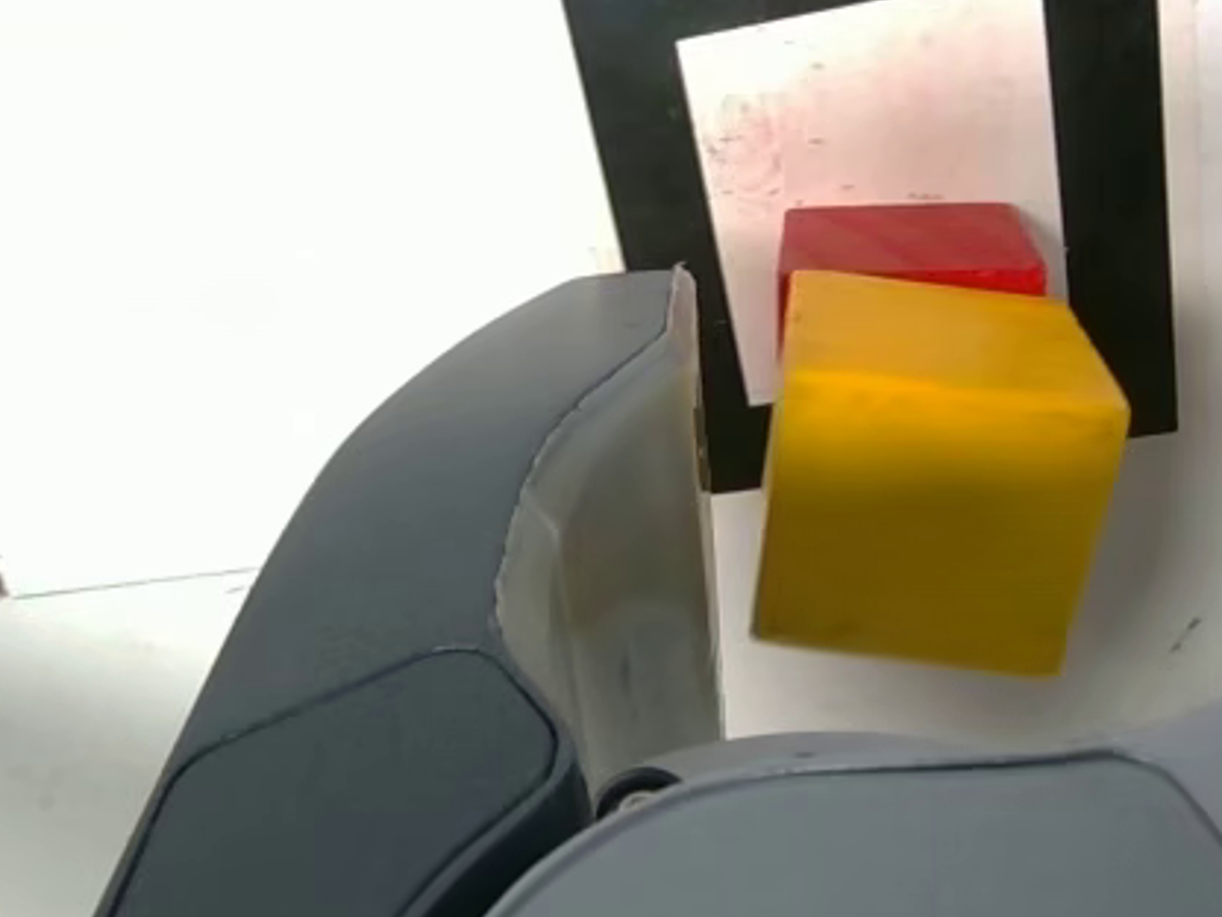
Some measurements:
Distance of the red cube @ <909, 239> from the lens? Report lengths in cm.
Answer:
Roughly 18.6 centimeters
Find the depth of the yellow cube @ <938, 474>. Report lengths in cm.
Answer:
Roughly 13.6 centimeters
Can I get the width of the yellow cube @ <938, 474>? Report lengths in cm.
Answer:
Roughly 4.0 centimeters
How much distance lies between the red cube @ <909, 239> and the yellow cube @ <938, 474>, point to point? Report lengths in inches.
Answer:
Roughly 2.4 inches
